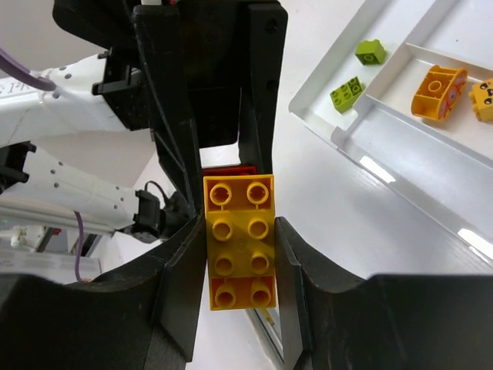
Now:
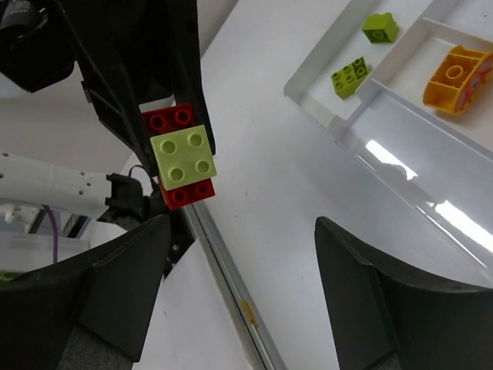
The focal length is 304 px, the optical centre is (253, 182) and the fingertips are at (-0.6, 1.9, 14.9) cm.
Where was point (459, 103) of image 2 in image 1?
[441, 111]
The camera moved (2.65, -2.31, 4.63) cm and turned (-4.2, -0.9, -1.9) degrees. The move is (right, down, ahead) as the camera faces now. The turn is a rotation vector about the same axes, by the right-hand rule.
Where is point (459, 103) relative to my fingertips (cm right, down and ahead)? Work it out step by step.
In image 1: (441, 111)
Lens distortion: small
With the camera's turn undone = (441, 111) rotated by (4.2, 0.9, 1.9) degrees = (454, 93)
Parallax in y = 93 - 103 = -10 px
Pixels from centre = 93 - 182 = -89 px
Depth = (focal length * move down - pixels from centre * move ahead) / parallax = (304 * (-2.31) - (-89) * 4.63) / (-10) = (-702.24 - (-412.07)) / (-10) = -290.17 / (-10) = 29.0 cm
Right of the camera ≈ 20.0 cm
Down from the camera ≈ -7.7 cm
Offset = (right, down, depth) - fingertips = (20.0, -7.7, 29.0) - (-0.6, 1.9, 14.9) = (20.6, -9.6, 14.1) cm
Between the fingers? no
